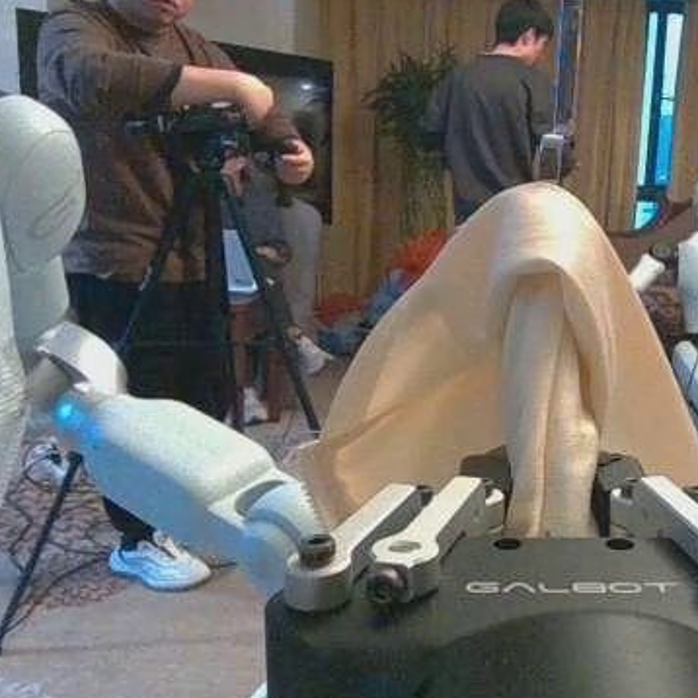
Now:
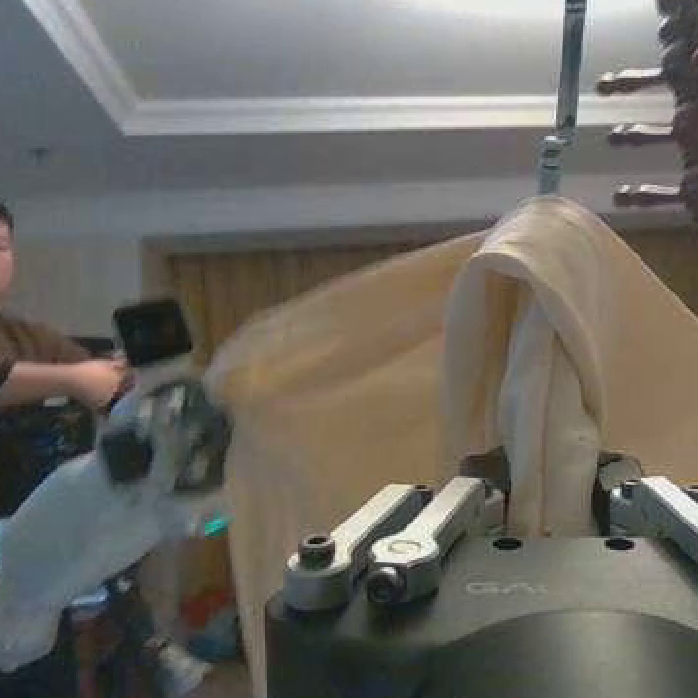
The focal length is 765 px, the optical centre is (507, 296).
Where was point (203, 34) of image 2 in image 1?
out of view
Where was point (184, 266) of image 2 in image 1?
out of view
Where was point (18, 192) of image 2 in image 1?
out of view
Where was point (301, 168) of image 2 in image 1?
out of view
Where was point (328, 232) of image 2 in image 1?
out of view
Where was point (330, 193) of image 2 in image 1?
out of view
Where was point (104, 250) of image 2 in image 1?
out of view
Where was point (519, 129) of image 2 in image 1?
out of view
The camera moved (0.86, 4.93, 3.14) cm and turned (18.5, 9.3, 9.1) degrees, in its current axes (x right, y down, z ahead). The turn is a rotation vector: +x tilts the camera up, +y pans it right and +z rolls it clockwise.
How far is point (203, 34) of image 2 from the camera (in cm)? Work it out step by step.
In image 1: out of view, so can't triangulate
Estimated depth ≈ 290.0 cm
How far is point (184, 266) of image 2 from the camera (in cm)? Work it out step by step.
In image 1: out of view, so can't triangulate
Estimated depth ≈ 475.1 cm
